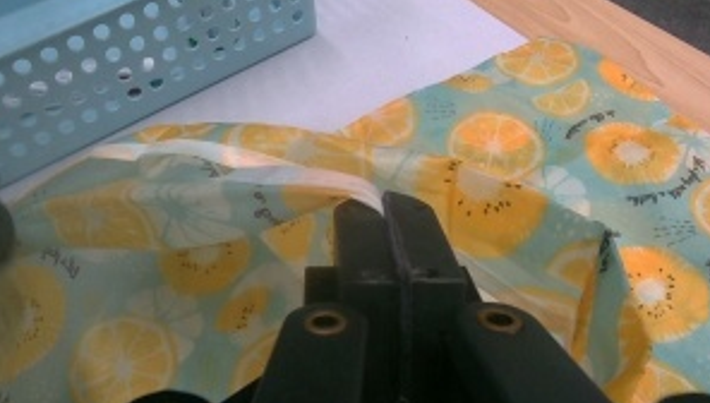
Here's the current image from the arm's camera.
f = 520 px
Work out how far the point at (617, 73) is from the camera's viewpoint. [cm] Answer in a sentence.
Along the camera's viewing axis, the point at (617, 73) is 31.5 cm out.

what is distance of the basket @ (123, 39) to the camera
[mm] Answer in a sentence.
Seen from the camera, the basket @ (123, 39) lies at a depth of 287 mm.

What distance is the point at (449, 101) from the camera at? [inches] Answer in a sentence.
The depth of the point at (449, 101) is 12.4 in.

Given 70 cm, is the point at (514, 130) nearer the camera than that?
yes

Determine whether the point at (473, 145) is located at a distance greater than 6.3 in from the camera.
yes

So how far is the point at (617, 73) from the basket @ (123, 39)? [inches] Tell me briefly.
Straight-line distance, the point at (617, 73) to the basket @ (123, 39): 11.3 in.

